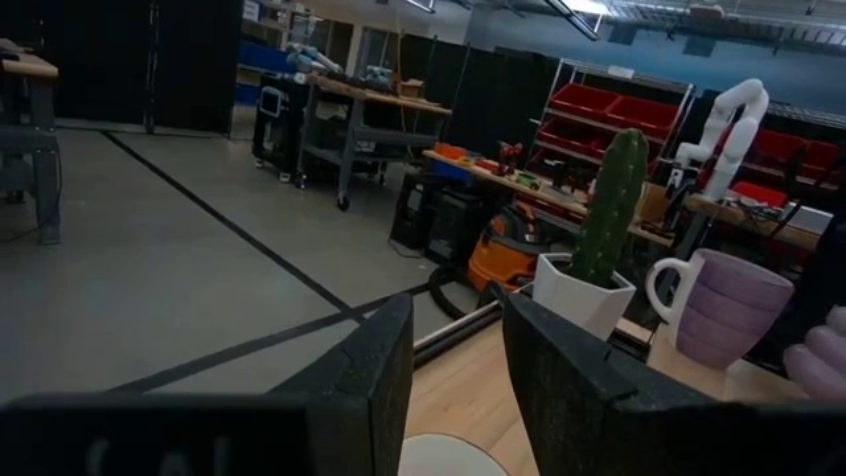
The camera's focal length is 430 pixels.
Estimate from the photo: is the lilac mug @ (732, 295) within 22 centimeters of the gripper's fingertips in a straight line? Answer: No.
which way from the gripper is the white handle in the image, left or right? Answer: Right.
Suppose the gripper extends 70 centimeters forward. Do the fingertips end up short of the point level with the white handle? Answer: No.
